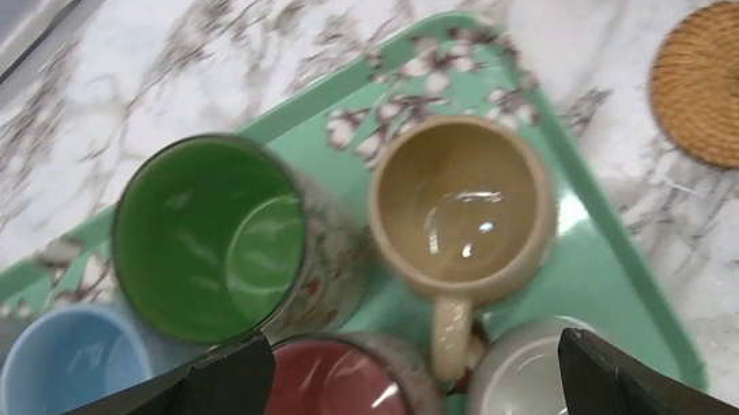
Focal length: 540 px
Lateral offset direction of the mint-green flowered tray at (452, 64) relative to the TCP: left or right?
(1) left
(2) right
(2)
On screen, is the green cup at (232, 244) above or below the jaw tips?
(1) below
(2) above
(2)
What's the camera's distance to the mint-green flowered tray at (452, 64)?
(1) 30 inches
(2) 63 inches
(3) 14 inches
(3)
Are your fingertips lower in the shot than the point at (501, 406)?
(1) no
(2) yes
(1)
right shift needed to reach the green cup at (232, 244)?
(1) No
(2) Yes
(1)
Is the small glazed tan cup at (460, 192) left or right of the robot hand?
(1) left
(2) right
(2)
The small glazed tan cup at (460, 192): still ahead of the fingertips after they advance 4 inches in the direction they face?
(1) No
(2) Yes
(2)
